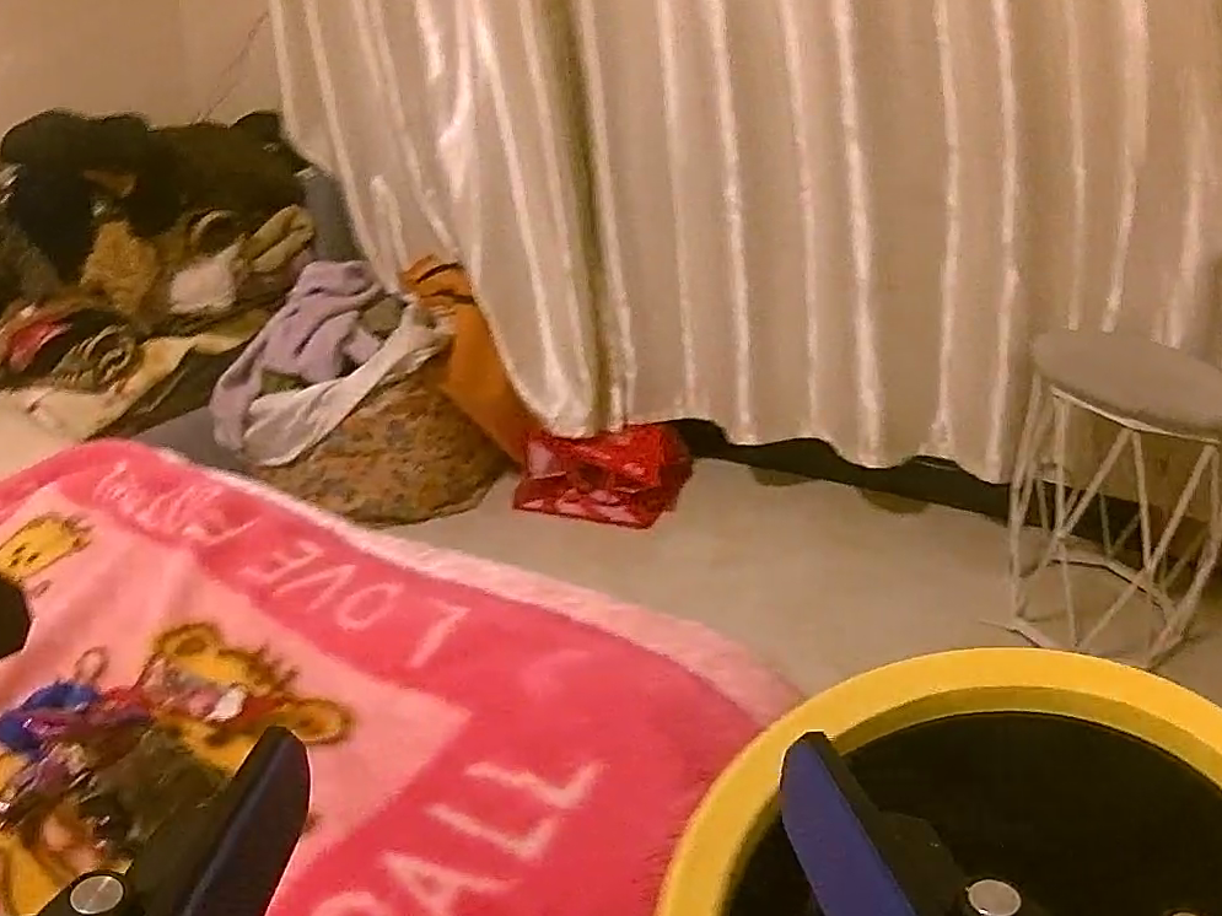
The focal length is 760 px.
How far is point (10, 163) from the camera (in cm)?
127.8
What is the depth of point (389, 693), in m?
0.353
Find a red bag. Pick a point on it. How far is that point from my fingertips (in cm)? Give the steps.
Where the fingertips would meet: at (554, 756), depth ≈ 12.9 cm
Red bag: at (623, 477), depth ≈ 150.7 cm
Ahead = object depth - fingertip depth = 150.7 - 12.9 = 137.8 cm
Right of the fingertips ≈ 15.0 cm
Down from the fingertips ≈ -18.1 cm
Total distance = sqrt(ahead^2 + right^2 + down^2) = sqrt(137.8^2 + 15.0^2 + (-18.1)^2) = 139.8 cm
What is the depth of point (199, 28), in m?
1.927
